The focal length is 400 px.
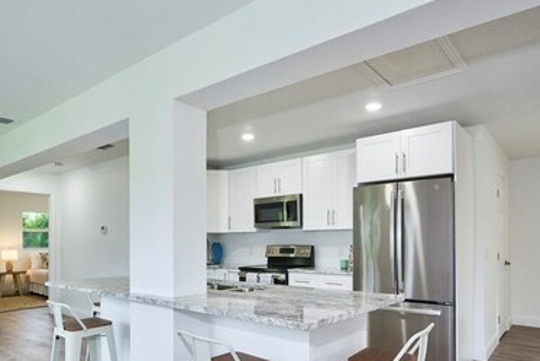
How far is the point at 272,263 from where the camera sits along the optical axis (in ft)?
17.5

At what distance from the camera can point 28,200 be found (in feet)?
30.8

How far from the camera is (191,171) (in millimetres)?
2480

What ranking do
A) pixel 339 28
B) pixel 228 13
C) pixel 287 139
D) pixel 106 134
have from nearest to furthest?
pixel 339 28 → pixel 228 13 → pixel 106 134 → pixel 287 139

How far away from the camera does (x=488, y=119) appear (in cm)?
388

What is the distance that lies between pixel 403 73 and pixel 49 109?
2.85 meters

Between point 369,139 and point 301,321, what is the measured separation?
8.94 feet

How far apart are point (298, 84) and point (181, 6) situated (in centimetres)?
116

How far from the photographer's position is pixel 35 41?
7.85ft

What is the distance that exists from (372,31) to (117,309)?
2.67m

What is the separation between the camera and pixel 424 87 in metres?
3.08

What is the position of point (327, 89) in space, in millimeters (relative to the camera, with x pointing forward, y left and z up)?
(3090, -430, 662)

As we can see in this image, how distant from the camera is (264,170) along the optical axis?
17.3 feet

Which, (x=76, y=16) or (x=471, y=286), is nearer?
(x=76, y=16)

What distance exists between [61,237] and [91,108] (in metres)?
4.81

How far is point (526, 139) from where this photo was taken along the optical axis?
4.65 metres

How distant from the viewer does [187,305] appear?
2092mm

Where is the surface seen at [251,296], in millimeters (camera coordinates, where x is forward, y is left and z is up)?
(2422, 117, -724)

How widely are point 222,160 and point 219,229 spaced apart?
3.24 ft

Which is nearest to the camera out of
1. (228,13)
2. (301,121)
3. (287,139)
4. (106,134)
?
(228,13)

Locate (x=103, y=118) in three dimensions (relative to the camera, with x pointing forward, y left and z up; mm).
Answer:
(2940, 1194, 431)

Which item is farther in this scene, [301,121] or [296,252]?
[296,252]

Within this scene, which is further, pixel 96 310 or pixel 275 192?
pixel 275 192
